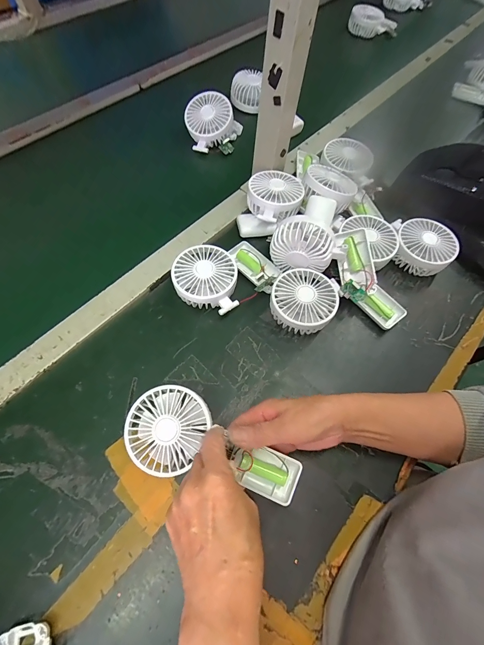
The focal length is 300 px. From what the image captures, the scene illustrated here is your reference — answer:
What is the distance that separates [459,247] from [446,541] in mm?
382

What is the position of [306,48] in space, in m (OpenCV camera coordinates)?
(0.079, -0.332, 0.361)

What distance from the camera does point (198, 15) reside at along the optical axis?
2.899ft

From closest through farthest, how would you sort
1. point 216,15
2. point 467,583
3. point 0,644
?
1. point 467,583
2. point 0,644
3. point 216,15

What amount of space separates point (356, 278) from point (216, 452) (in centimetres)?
30.6

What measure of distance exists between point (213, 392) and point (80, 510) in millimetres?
183

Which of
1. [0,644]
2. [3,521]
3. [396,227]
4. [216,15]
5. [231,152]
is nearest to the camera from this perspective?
[0,644]

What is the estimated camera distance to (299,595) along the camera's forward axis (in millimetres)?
286

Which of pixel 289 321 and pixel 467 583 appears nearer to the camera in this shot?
pixel 467 583

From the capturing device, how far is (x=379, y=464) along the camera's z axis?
0.339 meters

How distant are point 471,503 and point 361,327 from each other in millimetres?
236

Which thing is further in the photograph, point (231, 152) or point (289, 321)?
point (231, 152)

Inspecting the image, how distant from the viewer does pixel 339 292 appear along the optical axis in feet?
1.354

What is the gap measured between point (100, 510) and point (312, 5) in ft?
1.923

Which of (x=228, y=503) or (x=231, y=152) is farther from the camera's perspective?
(x=231, y=152)

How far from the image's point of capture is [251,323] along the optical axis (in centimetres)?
41.4

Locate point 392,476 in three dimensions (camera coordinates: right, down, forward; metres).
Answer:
(0.169, 0.173, 0.335)

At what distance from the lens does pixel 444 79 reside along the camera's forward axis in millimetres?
678

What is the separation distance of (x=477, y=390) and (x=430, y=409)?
67 millimetres

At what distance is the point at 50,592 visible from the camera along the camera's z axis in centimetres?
27.7

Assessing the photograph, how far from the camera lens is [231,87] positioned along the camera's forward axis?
62.3 centimetres

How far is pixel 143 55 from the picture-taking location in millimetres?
967

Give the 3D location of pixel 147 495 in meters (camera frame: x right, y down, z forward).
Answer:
(-0.101, 0.185, 0.317)
